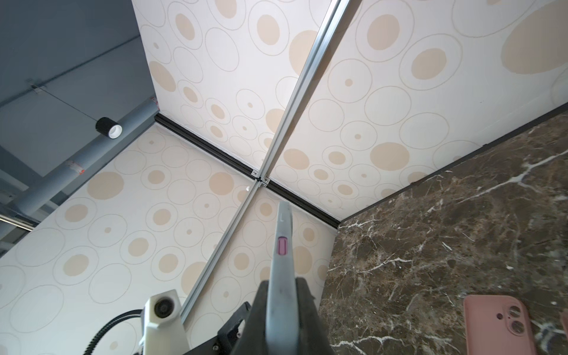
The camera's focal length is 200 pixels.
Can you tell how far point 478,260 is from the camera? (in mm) 342
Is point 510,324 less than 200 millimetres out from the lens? no
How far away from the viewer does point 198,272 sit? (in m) 0.701
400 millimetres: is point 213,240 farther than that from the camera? yes
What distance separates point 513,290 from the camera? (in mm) 285
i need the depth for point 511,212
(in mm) 333
